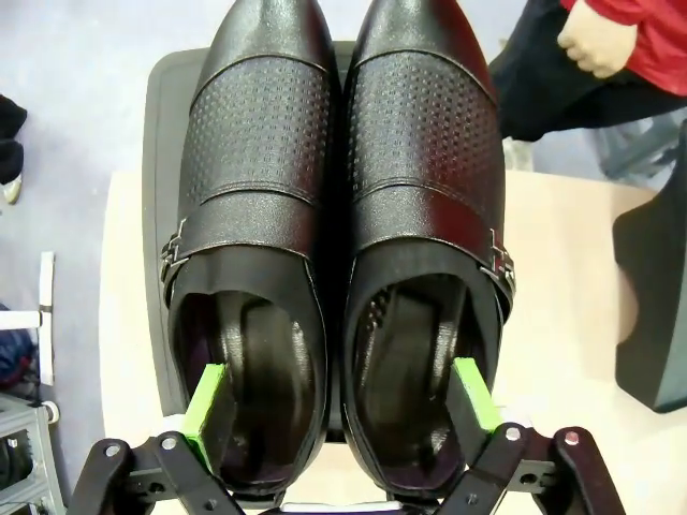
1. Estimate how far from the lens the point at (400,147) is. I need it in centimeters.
I'd say 14.3 centimeters.
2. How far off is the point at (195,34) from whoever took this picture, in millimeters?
Close to 1326 millimeters.
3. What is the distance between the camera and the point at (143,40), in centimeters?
Roughly 132.9 centimeters.
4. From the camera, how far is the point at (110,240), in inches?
Roughly 12.5 inches.
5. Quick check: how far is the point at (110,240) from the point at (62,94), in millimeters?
Approximately 1625 millimeters.
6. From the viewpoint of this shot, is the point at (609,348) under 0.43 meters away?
Yes
